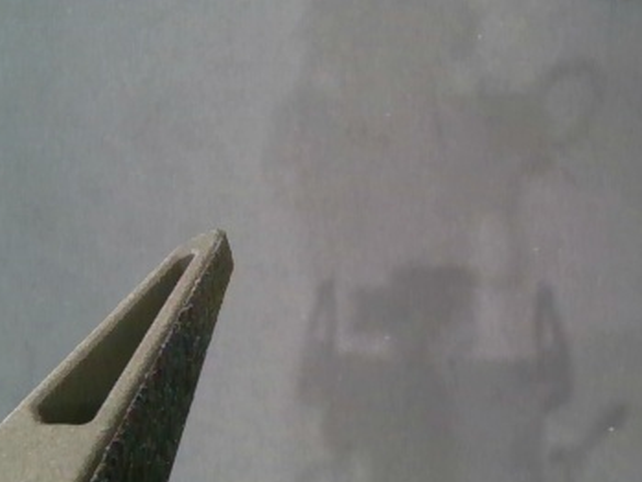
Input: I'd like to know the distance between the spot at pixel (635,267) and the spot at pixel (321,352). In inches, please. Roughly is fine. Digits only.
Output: 6
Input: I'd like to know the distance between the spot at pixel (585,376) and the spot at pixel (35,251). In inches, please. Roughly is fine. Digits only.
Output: 11
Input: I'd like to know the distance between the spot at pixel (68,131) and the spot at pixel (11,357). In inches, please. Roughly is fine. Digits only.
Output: 5
